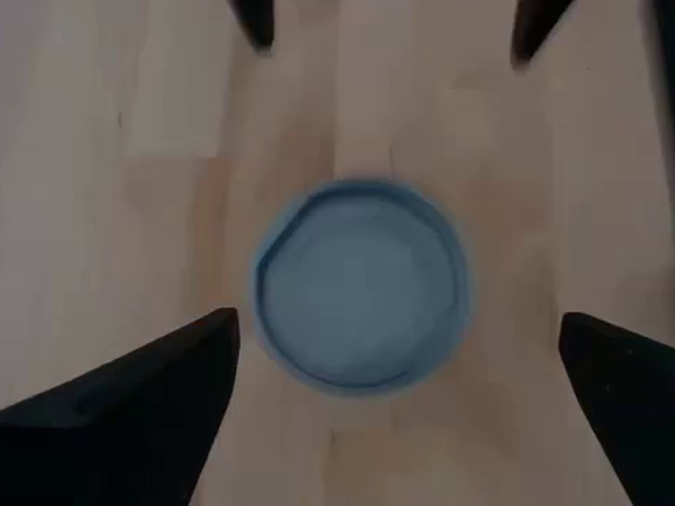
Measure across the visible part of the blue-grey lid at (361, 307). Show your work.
Real size ≈ 6.5 cm
Opposite edges: (361, 180), (361, 394)
Apparent size = 394 - 180 = 214 px
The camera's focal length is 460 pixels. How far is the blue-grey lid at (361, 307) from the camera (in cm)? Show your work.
Depth = focal length × real size / apparent size = 460 × 6.5 / 214 = 14.0 cm
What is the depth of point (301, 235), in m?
0.145
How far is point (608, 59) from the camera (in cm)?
21.4
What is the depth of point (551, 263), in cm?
19.2
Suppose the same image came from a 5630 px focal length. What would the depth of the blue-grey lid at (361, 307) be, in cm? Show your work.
Depth = focal length × real size / apparent size = 5630 × 6.5 / 214 = 171.0 cm
